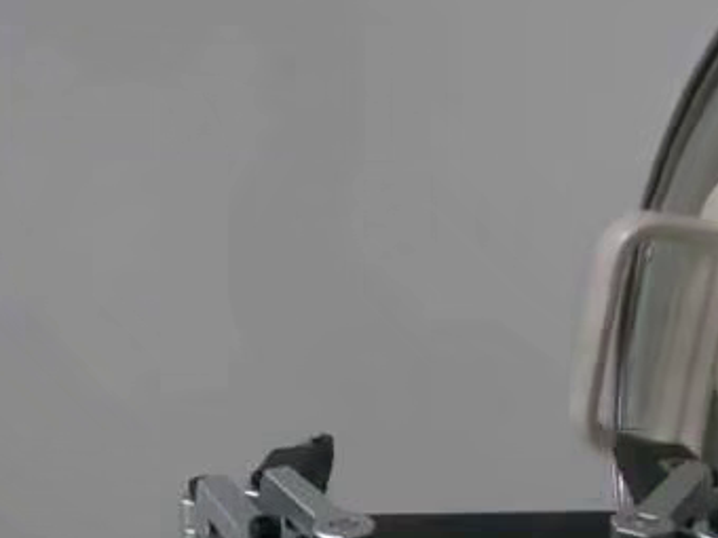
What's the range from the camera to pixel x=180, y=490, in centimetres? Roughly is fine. 61 centimetres.
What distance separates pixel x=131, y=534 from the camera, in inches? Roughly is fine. 24 inches.
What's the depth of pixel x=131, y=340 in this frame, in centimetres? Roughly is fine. 61 centimetres.
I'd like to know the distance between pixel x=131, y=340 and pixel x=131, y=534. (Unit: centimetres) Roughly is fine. 17 centimetres.
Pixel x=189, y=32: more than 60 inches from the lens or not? No.
